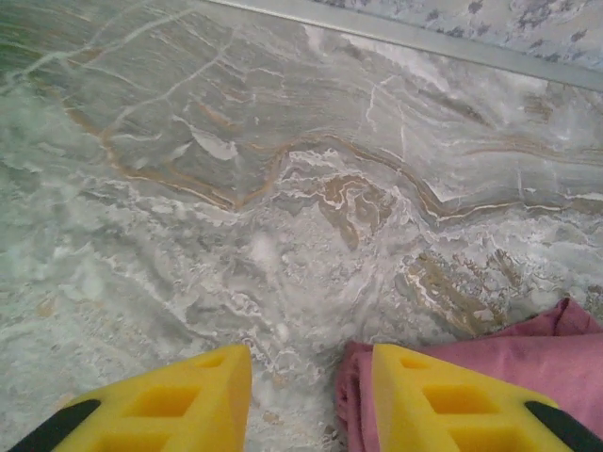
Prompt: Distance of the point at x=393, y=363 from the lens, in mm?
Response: 77 millimeters.

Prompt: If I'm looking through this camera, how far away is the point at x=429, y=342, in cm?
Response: 23.5 centimeters.

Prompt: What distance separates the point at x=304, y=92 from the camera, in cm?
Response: 24.9 centimeters.

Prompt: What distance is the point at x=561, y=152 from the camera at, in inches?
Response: 12.4 inches.

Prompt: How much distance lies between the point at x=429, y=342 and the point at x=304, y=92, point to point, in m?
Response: 0.183 meters.

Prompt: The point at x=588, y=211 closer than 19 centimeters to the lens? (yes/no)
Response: No.

